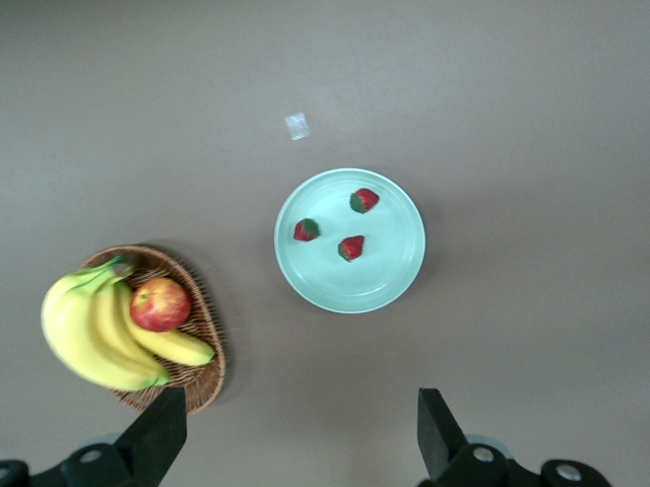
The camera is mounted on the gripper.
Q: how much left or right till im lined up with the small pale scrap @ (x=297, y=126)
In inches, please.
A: Left by 1.2 in
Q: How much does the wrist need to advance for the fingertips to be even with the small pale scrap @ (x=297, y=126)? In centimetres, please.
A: 36.9 cm
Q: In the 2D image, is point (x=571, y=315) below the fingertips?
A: No
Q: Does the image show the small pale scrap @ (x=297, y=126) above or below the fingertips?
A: Above
